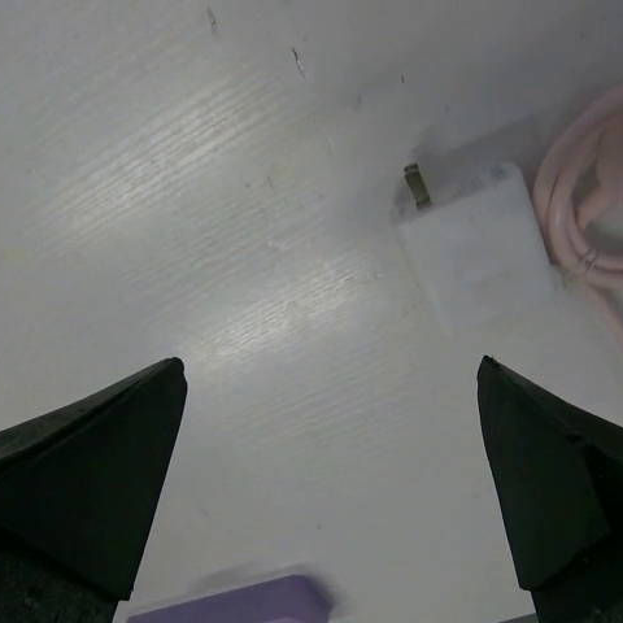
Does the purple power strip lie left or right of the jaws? Left
